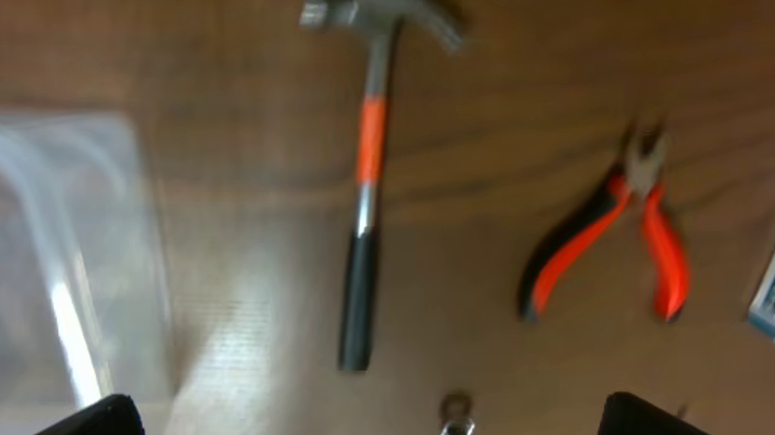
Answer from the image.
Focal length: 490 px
Figure out the distance from the fingertips to the orange label seen at (374,105). ~146 millimeters
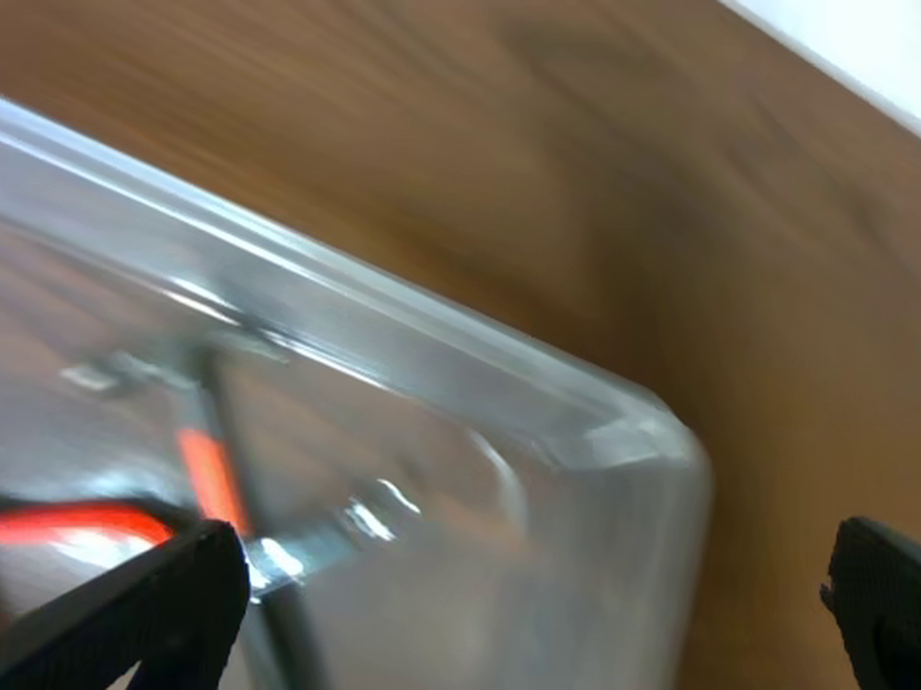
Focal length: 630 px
Figure out the distance from the fingertips to the container seen at (85,257). ~237 millimeters
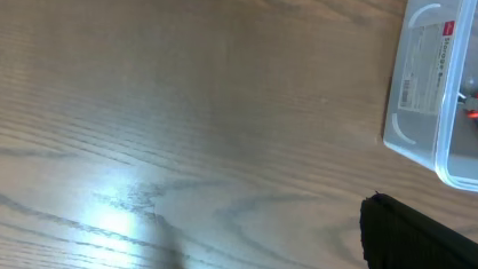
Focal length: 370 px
Figure out the distance from the fingertips to the container seen at (470,10). ~312 millimeters
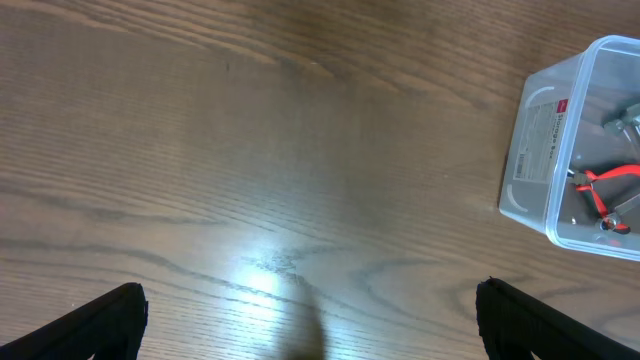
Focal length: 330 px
Figure out the distance from the fingertips to the container seen at (578,94). ~309 millimeters
